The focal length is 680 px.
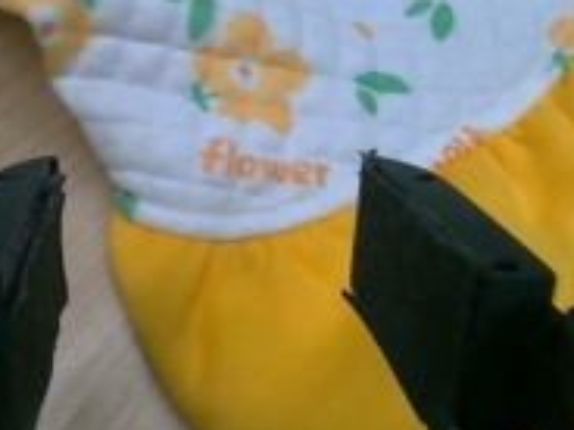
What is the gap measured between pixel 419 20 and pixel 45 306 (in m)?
0.139

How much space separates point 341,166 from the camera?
0.539 ft

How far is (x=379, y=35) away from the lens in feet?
0.597

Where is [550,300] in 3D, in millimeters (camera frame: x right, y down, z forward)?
(26, 9, 78)

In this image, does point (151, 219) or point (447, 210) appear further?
point (151, 219)

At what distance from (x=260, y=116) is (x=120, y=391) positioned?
70 mm

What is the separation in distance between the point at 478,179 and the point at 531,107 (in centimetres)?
2.6

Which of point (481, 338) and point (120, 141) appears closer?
point (481, 338)

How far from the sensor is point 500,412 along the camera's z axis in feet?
0.269

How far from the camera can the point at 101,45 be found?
149 millimetres

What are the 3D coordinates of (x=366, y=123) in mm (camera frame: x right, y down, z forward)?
(18, -22, 170)

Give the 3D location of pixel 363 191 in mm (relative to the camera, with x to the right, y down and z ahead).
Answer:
(11, -4, 104)

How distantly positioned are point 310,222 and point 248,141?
0.076 feet

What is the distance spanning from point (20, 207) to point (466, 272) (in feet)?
0.173

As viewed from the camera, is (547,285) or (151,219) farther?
(151,219)

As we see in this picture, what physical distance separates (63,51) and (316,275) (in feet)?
0.250

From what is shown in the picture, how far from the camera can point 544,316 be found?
7.8 cm

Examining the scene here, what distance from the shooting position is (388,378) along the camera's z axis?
0.466 ft

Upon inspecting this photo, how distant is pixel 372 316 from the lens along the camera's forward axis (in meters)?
0.102

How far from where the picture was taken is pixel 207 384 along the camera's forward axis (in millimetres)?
135

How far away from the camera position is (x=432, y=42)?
7.29 inches
